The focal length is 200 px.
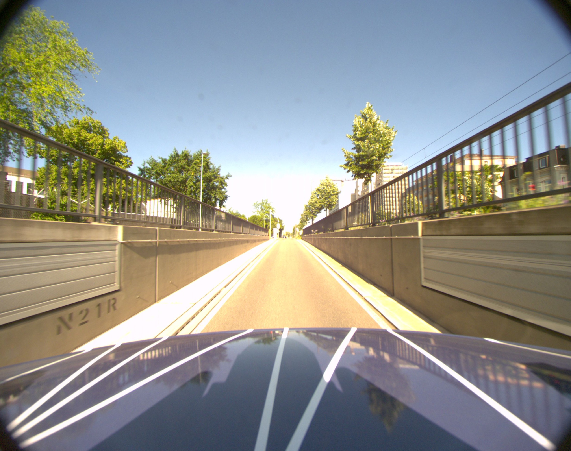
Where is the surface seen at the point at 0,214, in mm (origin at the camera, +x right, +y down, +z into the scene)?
(-2937, -133, 2058)

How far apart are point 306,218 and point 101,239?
3605cm

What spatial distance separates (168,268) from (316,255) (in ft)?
26.0

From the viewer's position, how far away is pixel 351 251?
6746 mm

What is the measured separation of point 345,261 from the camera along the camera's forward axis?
7488 millimetres

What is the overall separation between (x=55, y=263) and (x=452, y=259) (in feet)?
16.0

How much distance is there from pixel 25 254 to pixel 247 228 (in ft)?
41.4

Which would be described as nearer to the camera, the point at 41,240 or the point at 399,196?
the point at 41,240

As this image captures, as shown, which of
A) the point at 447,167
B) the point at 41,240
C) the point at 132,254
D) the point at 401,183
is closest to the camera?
the point at 41,240

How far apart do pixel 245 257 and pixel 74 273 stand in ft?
28.9

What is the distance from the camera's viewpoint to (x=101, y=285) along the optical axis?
2953mm

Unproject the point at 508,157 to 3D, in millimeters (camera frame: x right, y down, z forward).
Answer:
(48122, -15184, 43496)

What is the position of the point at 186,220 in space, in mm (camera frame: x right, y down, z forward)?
(-2926, -216, 5863)

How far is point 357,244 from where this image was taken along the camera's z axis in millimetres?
6176

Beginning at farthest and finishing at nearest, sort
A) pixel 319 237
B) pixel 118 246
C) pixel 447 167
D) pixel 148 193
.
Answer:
pixel 447 167 > pixel 319 237 > pixel 148 193 > pixel 118 246

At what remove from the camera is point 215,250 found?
7.52 metres

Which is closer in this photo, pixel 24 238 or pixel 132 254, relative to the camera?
pixel 24 238

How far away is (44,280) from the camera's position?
7.42ft

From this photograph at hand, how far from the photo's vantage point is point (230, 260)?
9.50 metres

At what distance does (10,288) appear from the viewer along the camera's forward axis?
198 centimetres

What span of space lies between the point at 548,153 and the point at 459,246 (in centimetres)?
4372

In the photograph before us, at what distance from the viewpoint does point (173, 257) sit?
4.77 m
